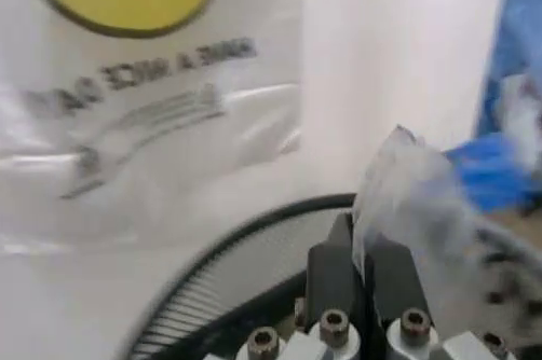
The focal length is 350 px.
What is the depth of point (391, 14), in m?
0.438
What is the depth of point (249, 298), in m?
0.481
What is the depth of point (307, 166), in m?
0.452
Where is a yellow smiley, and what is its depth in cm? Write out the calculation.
Position in the image: (113, 4)
Edge pixels: (54, 5), (204, 5)
Apparent span = 204 - 54 = 150 px
Real span ≈ 10.9 cm
Depth = focal length · real span / apparent span = 350 · 10.9 / 150 = 25.4 cm
